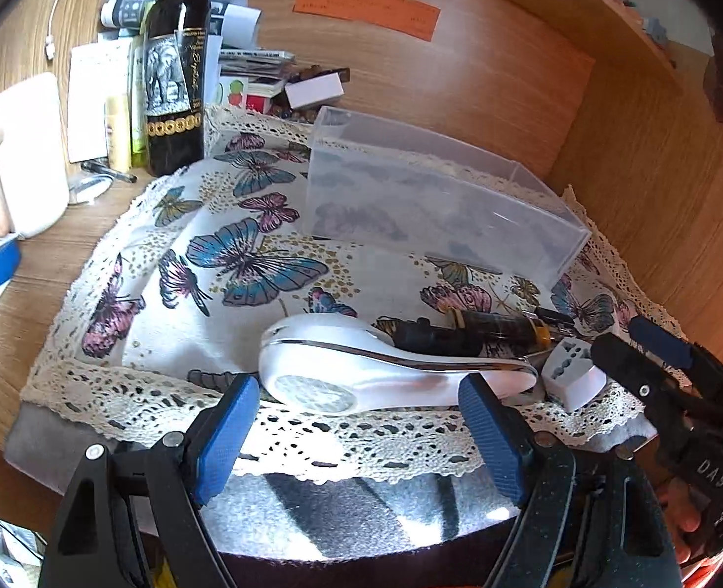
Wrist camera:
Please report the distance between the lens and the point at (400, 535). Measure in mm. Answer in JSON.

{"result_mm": 94}

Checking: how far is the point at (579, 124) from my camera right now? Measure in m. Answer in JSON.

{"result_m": 0.390}

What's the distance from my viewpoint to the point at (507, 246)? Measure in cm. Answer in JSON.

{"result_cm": 23.4}

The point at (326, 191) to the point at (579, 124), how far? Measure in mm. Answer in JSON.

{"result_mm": 532}

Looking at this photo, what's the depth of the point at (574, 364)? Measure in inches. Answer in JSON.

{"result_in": 5.8}

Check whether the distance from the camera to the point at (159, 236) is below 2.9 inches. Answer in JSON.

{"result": false}

